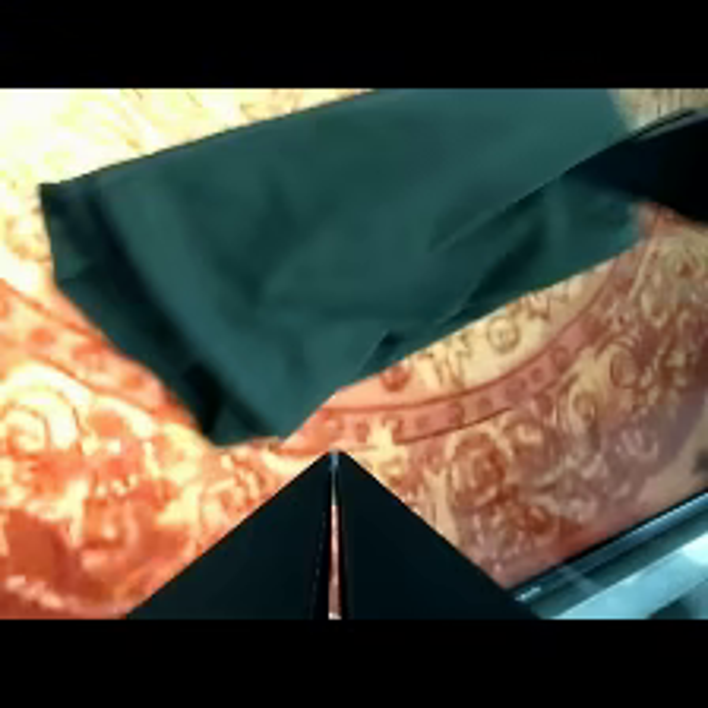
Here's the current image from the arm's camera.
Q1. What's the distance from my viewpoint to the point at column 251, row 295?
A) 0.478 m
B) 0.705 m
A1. A

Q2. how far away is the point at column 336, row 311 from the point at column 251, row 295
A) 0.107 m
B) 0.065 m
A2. B

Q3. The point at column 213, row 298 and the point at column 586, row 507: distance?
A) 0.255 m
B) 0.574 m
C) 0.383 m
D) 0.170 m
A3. C

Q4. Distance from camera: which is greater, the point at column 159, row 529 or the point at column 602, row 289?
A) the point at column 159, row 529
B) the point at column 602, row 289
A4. B

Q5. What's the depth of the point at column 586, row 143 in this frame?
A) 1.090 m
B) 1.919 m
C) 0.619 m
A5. C

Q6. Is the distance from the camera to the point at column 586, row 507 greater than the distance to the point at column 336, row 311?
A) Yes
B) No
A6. A

